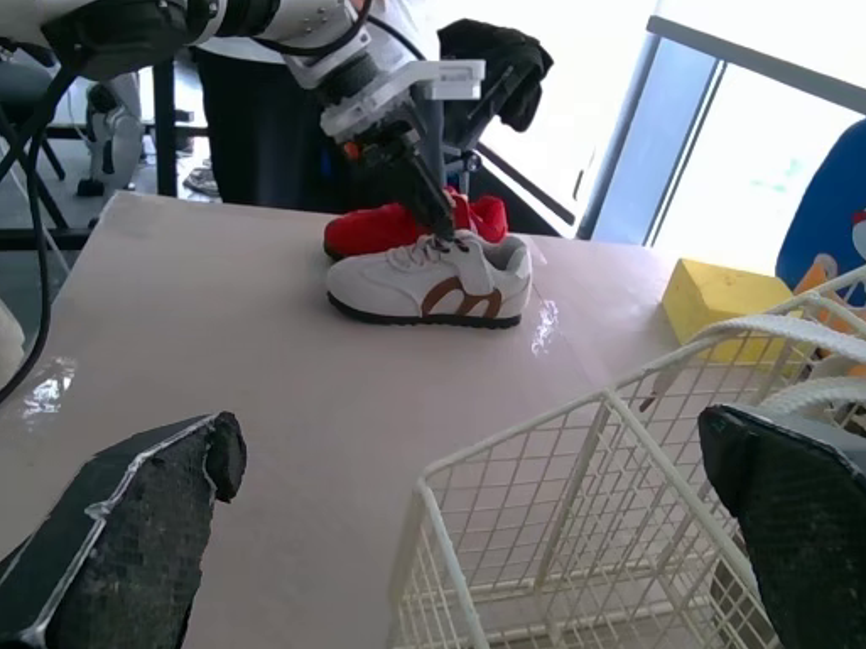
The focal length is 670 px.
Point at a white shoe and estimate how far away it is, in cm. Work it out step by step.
Location: (473, 283)
Edges: (330, 274), (530, 281)
Size in pixels = sqrt((530 - 330)**2 + (281 - 274)**2) = 200 px
Physical size ~ 15.8 cm
Distance = focal length * physical size / size in pixels = 670 * 15.8 / 200 = 52.9 cm
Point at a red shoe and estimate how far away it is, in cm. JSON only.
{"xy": [362, 235], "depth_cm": 56.4}
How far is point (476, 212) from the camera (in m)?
0.568
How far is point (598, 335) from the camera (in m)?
0.563
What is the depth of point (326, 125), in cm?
44.3
